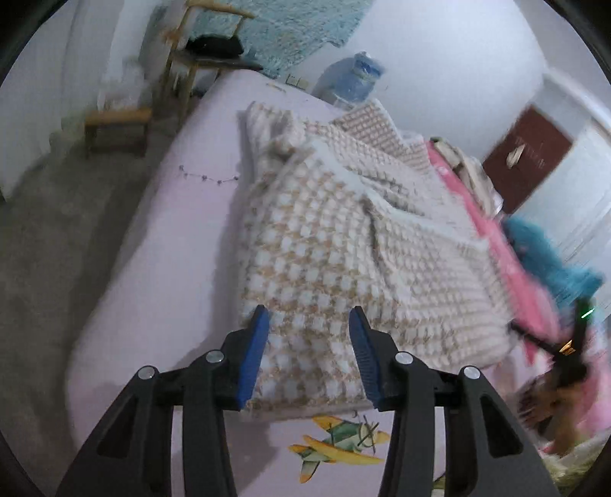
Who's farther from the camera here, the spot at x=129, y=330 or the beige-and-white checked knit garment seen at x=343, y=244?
beige-and-white checked knit garment seen at x=343, y=244
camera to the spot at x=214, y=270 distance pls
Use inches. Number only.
5.4
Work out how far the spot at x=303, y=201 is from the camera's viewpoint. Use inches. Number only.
6.2
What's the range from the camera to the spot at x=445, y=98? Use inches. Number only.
60.9
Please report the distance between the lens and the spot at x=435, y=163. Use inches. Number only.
24.0
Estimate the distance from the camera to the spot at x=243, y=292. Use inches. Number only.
4.8
